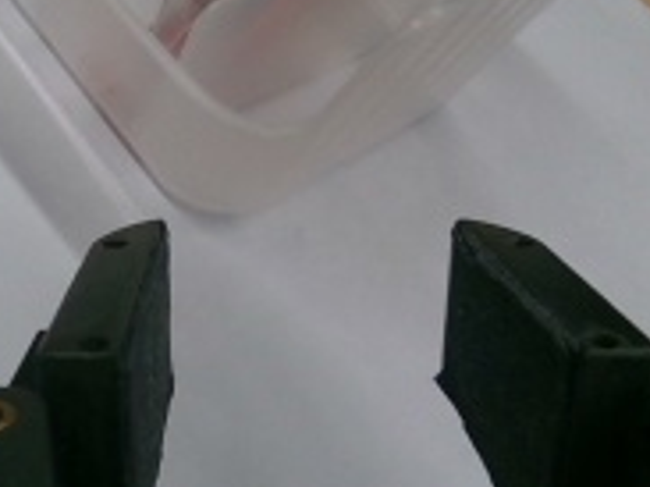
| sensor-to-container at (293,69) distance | 239 mm |
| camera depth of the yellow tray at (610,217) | not in view |
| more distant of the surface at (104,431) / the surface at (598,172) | the surface at (598,172) |
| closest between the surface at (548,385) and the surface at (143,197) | the surface at (548,385) |
